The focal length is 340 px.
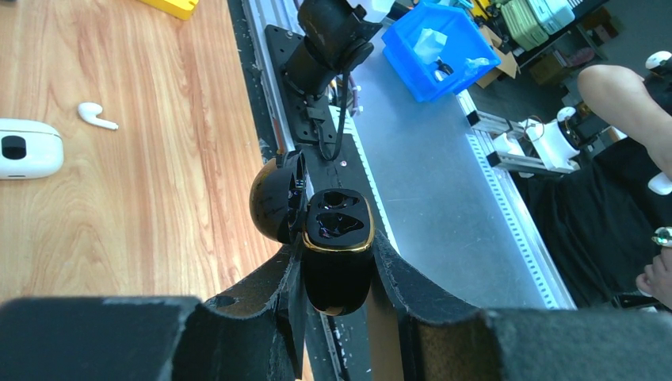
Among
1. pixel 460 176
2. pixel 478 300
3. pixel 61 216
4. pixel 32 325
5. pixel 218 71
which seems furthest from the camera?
pixel 460 176

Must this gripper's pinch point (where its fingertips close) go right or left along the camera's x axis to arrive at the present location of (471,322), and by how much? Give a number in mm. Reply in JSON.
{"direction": "right", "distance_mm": 16}

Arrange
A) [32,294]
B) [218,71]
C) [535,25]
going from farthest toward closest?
[535,25] → [218,71] → [32,294]

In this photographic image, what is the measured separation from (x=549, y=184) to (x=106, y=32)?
3.562ft

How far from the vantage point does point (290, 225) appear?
107 millimetres

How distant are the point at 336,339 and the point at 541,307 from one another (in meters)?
0.45

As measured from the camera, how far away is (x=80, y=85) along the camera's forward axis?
30.6 centimetres

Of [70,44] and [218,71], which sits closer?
[70,44]

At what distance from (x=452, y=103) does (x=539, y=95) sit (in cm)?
448.1

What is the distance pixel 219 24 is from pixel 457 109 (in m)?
0.54

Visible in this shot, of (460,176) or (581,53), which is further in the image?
(581,53)

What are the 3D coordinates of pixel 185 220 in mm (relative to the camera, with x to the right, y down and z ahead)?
(-141, 24, 309)

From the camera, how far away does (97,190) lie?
0.28 m

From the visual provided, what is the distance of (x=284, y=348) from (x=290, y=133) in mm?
382

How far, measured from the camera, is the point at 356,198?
12.5cm

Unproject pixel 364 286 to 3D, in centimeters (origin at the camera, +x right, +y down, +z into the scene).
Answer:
(0.7, 2.9, 10.8)

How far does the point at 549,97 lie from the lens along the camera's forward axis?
4740mm

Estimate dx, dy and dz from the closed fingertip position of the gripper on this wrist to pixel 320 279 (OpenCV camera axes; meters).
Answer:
(-0.005, 0.009, -0.045)

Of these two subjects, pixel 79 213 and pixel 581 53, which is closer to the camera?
pixel 79 213

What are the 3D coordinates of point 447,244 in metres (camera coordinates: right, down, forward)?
(0.161, 0.077, 0.525)

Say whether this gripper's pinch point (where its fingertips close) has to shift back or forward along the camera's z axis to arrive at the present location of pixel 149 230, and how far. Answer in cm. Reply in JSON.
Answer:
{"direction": "forward", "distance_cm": 13.7}

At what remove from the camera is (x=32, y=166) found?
242 mm

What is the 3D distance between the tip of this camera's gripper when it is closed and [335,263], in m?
0.05

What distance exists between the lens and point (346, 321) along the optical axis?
362 mm

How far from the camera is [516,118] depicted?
351.5 cm

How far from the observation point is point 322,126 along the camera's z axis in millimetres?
462

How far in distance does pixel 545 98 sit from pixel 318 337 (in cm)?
528.1
